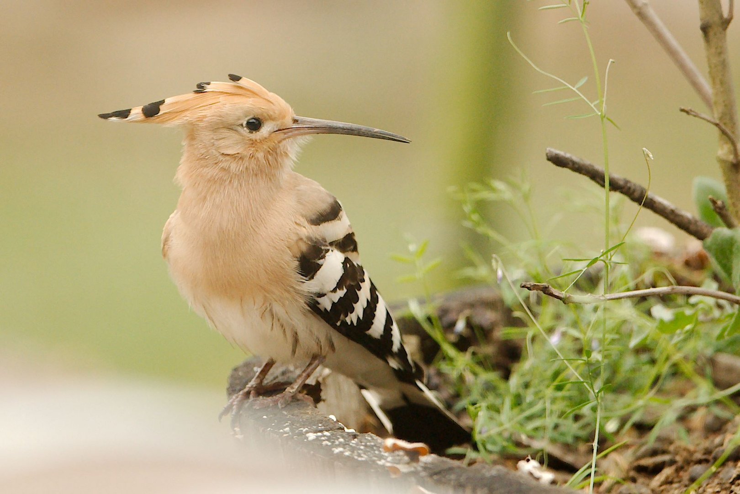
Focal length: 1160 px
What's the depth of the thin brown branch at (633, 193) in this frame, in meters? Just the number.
0.477
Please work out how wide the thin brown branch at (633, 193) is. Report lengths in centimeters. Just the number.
0.7
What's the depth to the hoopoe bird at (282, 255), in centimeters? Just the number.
51.0
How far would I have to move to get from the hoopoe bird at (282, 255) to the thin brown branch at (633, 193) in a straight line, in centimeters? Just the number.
15.2
